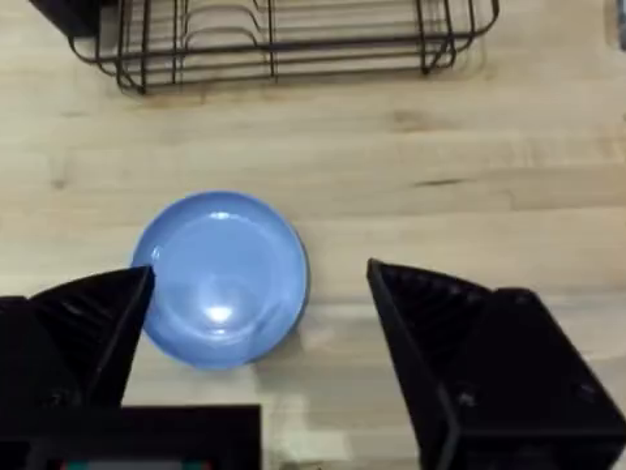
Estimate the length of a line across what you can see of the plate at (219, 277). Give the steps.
Physical span ≈ 17.5 cm
Edges: (204, 192), (239, 364)
Span in the image = √((239 - 204)² + (364 - 192)²) = 176 px
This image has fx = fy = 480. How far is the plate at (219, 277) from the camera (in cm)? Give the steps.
Distance = focal length × physical span / span in the image = 480 × 17.5 / 176 = 47.7 cm
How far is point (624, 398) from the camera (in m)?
0.440
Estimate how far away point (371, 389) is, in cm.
46.0
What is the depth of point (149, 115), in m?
0.540
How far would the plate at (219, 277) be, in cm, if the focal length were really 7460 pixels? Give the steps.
Distance = focal length × physical span / span in the image = 7460 × 17.5 / 176 = 741.8 cm
